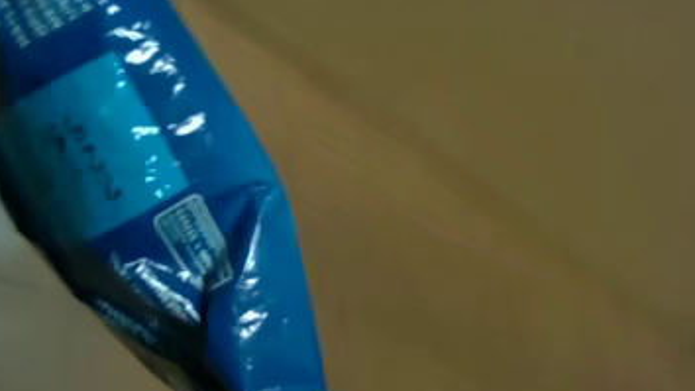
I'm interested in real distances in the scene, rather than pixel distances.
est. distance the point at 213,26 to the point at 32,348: 17.2 cm
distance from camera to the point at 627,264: 53.5 cm
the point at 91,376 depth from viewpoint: 22.4 cm
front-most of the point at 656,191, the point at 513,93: the point at 513,93
